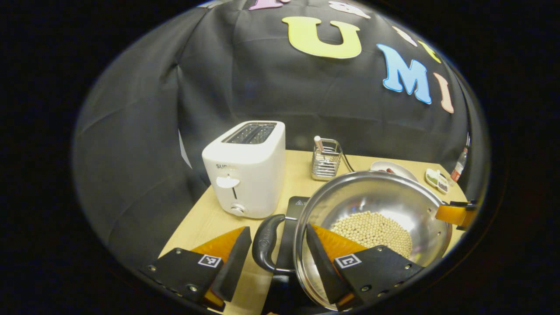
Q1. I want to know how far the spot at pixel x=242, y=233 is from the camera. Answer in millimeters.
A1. 118 millimeters

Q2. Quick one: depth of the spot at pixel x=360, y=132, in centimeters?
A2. 53.5 centimeters

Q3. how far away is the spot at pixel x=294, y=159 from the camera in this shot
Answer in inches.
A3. 20.9 inches

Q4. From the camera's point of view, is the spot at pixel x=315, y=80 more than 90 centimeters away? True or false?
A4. false

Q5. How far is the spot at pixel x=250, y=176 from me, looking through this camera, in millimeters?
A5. 208 millimeters

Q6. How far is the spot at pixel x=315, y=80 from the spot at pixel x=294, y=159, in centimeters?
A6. 36.2 centimeters

